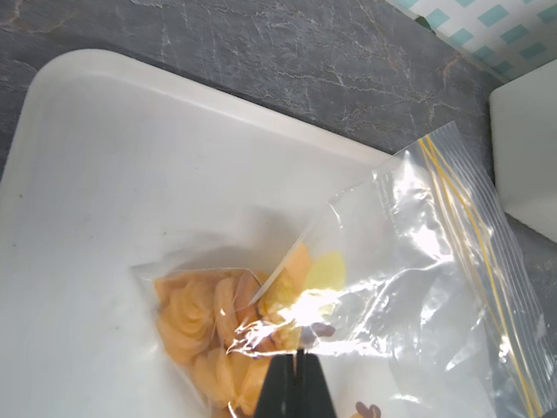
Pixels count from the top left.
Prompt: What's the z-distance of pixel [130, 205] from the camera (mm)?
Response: 195 millimetres

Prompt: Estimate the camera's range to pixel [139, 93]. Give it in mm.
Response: 206 millimetres

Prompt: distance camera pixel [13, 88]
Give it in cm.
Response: 17.5 centimetres

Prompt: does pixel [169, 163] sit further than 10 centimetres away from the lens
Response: yep

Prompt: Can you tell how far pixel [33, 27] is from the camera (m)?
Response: 0.184 metres

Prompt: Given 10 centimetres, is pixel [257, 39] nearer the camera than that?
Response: nope

